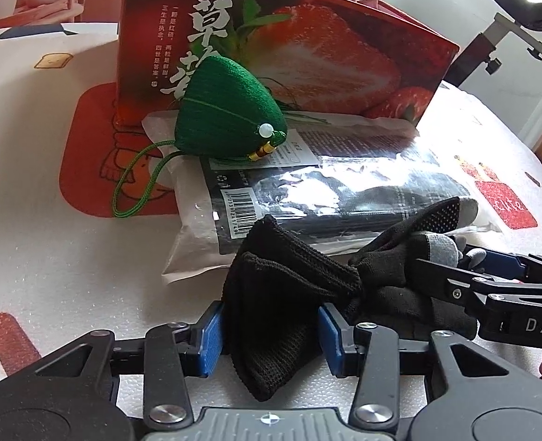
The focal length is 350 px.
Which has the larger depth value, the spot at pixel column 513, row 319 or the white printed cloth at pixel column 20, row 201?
white printed cloth at pixel column 20, row 201
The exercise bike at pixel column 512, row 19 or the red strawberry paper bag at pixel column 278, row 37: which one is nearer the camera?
red strawberry paper bag
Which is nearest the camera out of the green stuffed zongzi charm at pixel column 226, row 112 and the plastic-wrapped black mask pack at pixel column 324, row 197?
green stuffed zongzi charm
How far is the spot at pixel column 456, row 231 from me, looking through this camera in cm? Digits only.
23.4
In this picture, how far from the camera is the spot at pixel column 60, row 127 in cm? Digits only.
23.7
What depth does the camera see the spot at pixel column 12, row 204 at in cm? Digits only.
17.8
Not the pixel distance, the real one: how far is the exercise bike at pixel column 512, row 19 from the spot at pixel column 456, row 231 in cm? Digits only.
92.9
